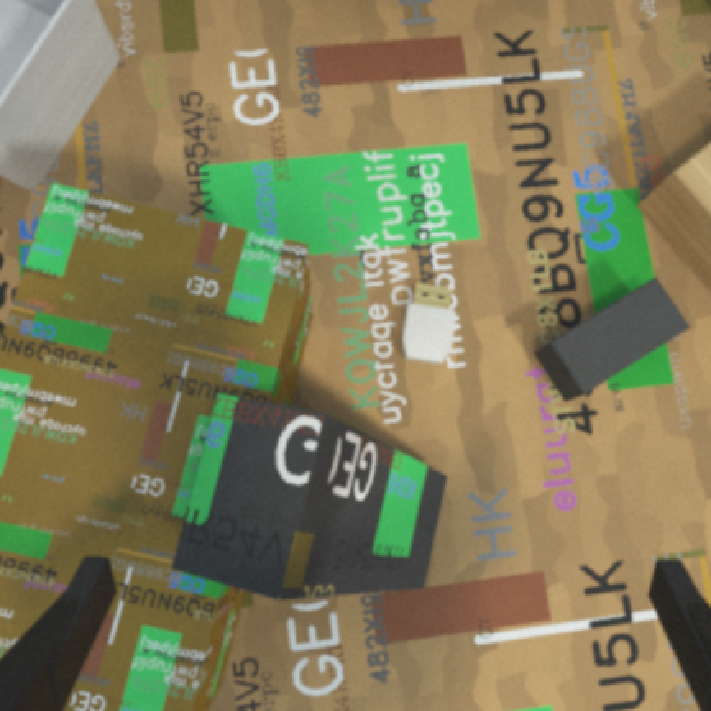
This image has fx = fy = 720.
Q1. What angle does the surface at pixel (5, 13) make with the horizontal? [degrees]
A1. 0

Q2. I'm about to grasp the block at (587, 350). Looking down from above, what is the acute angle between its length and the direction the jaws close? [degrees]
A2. 32

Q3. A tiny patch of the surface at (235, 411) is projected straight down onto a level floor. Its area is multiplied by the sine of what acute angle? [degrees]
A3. 66

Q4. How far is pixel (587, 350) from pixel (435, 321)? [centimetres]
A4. 5.6

